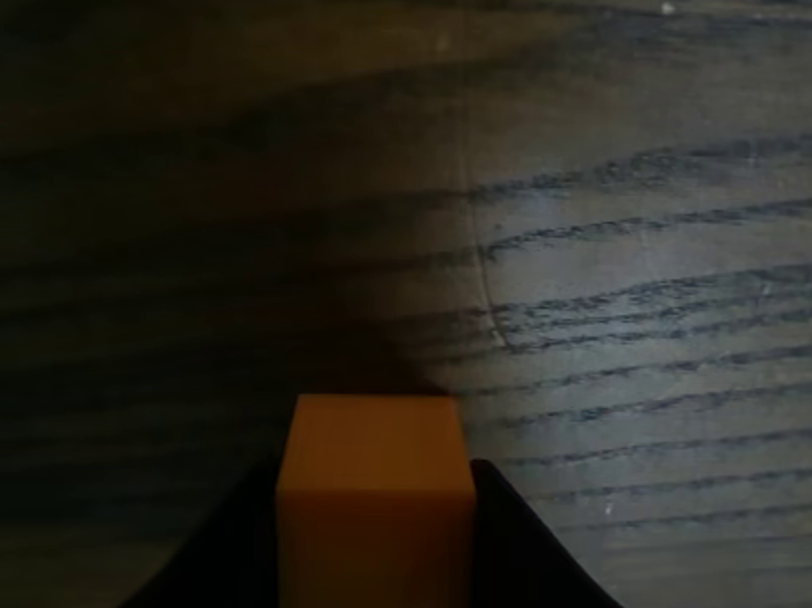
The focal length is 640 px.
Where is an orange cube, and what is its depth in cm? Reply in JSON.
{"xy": [373, 494], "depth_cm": 8.1}
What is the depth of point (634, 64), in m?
0.094
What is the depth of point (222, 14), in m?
0.090
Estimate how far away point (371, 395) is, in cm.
10.6
